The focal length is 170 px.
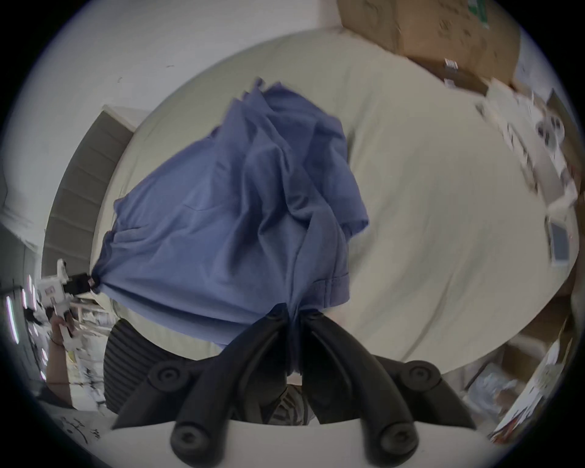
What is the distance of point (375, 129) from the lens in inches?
6.85

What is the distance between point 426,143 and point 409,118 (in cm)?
4.9

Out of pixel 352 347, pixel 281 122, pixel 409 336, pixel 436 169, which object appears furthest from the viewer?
pixel 281 122

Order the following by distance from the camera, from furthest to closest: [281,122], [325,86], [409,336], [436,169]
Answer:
[325,86]
[281,122]
[436,169]
[409,336]

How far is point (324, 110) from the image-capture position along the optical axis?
0.672ft

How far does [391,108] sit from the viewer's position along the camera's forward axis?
176 millimetres

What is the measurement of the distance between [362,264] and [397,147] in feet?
0.462

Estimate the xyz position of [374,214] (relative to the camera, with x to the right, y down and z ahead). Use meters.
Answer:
(0.077, -0.018, 0.150)

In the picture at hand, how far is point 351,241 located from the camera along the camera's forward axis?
15.0 cm

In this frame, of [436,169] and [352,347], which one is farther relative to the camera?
[436,169]

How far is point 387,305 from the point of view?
126 millimetres

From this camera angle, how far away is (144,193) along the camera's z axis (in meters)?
0.263

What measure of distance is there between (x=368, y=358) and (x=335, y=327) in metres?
0.025

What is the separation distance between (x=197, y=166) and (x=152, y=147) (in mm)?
357

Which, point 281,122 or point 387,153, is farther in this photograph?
point 281,122

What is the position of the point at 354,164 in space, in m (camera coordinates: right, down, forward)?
(0.067, -0.076, 0.170)

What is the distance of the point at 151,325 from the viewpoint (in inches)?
8.22

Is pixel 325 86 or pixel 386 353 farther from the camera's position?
pixel 325 86

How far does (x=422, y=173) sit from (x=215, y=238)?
0.245m

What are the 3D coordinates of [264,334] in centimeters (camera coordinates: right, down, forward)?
(-1.3, 4.7, 7.3)

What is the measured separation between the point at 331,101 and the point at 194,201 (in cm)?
24.8

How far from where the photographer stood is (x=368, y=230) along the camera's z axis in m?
0.148

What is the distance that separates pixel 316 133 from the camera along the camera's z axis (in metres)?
0.181
